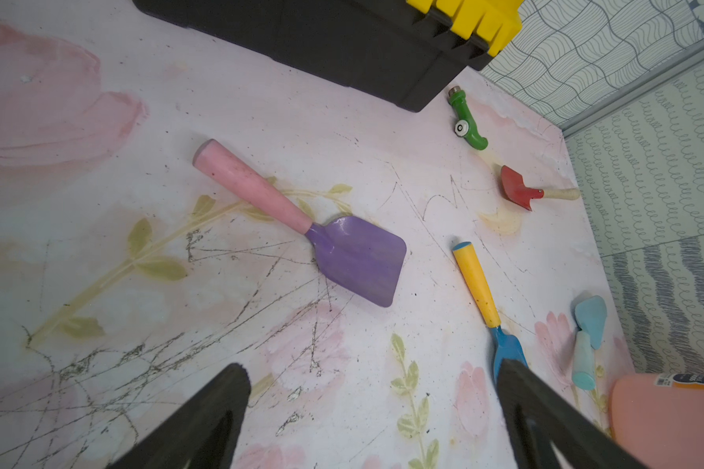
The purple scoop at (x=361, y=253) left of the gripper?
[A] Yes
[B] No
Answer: A
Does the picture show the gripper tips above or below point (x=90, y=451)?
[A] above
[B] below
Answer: A
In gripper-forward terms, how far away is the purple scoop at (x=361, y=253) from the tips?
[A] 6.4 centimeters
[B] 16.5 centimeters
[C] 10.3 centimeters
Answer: B
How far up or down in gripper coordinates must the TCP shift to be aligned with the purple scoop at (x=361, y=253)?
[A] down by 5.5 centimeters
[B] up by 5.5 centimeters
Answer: A
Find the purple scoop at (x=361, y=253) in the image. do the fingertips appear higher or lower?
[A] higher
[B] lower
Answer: B
